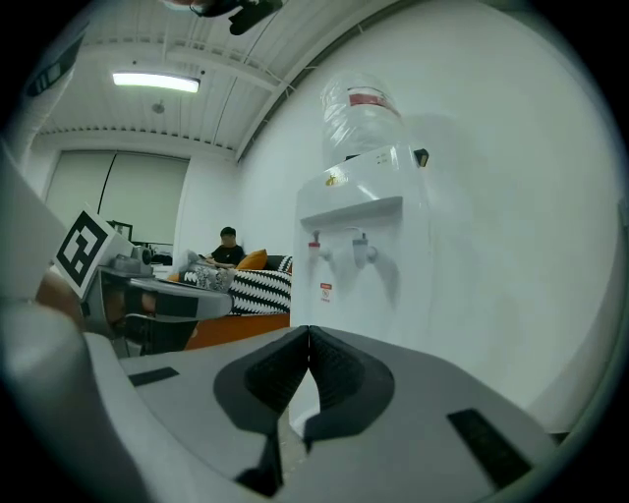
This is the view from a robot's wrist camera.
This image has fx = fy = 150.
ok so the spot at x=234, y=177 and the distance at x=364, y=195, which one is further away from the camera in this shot The spot at x=234, y=177
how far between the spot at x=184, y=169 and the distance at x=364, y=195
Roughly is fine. 3.67 m
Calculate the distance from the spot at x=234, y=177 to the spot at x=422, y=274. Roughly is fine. 3.51 m
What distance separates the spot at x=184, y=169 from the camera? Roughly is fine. 2.21 m
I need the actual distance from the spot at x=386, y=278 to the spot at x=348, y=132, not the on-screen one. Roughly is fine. 0.38 m
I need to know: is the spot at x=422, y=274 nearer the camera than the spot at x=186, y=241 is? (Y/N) Y
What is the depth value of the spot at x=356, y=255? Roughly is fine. 0.24 m
